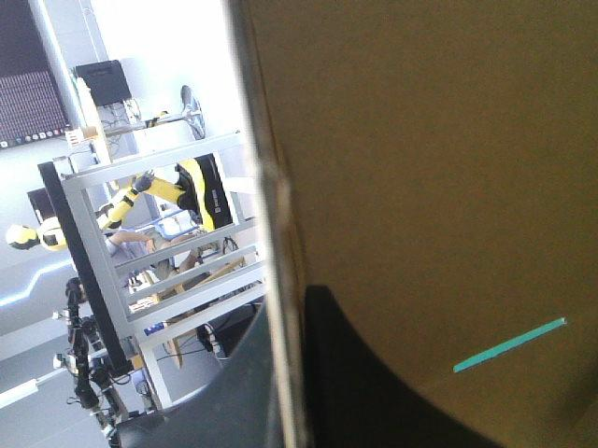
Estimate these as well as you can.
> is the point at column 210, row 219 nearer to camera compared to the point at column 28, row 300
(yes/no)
Yes
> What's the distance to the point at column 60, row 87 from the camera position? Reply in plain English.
The depth is 5.63 meters.
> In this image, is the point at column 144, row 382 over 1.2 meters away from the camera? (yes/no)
Yes
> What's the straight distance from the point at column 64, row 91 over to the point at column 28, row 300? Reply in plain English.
It comes to 2.47 meters.
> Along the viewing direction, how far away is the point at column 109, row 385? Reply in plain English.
1.88 meters from the camera.
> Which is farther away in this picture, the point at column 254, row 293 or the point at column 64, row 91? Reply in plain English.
The point at column 64, row 91, it's more distant.
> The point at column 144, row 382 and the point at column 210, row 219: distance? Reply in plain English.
Just about 1.29 meters.
